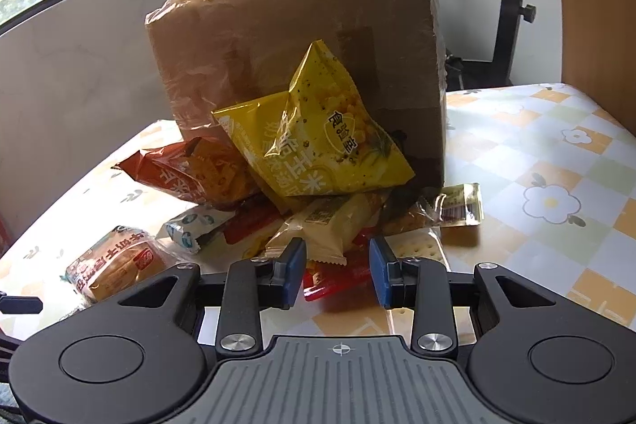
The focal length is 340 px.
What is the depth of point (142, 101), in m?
1.108
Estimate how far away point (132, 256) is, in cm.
24.2
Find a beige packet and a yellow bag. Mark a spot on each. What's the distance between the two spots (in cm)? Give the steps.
Beige packet: at (329, 225), depth ~ 21.8 cm
Yellow bag: at (311, 138), depth ~ 22.5 cm
Gap in the image plane ~ 5.9 cm
Depth gap = 22.5 - 21.8 = 0.7 cm
Straight-line distance = sqrt(gap in the image plane**2 + depth gap**2) = sqrt(5.9**2 + 0.7**2) = 5.9 cm
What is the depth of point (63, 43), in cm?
84.3
